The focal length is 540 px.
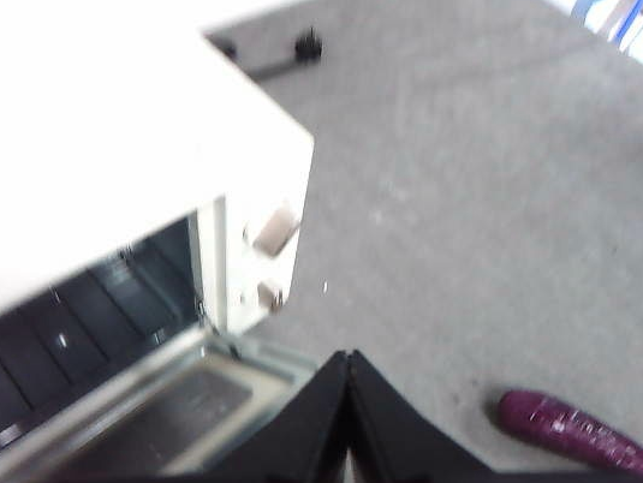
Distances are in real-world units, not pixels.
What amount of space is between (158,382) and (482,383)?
0.886 feet

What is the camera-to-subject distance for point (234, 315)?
1.357 ft

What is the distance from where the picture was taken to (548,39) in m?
0.829

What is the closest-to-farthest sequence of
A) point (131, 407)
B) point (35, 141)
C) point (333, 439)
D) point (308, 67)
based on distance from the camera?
point (333, 439)
point (35, 141)
point (131, 407)
point (308, 67)

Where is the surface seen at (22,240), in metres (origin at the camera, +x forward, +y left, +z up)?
(0.256, 0.135, 0.000)

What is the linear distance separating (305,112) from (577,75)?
1.369 feet

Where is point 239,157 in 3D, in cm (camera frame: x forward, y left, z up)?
(30.2, 4.4, 4.6)

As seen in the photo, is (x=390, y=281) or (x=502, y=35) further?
(x=502, y=35)

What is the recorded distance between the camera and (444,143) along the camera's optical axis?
0.654 m

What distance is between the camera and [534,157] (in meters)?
0.661

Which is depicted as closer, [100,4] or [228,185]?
[228,185]

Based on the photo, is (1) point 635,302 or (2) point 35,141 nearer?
(2) point 35,141

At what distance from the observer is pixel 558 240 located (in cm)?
58.4

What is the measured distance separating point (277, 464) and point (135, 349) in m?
0.339

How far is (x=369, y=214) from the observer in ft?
1.876

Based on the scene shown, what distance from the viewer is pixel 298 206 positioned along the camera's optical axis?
35.5 cm

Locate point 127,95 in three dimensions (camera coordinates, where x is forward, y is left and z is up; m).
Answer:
(0.320, 0.110, 0.083)

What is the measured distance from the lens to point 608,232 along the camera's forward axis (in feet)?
1.971

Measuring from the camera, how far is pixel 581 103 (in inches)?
29.20

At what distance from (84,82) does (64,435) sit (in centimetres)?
22.6

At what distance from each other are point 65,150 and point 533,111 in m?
0.606

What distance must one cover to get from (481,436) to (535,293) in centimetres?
16.5

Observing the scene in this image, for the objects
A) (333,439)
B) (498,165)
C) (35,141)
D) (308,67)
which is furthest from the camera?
(308,67)
